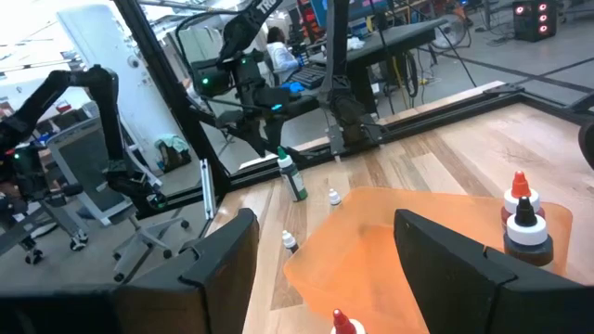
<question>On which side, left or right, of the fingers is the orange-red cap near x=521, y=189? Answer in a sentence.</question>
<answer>It's right for the orange-red cap near x=521, y=189.</answer>
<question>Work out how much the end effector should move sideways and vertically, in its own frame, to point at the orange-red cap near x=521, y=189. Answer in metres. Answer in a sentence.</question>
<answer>Go 0.195 m to the right and 0.059 m down.</answer>
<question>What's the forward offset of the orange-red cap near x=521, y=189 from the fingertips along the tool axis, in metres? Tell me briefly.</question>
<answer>About 0.155 m.</answer>
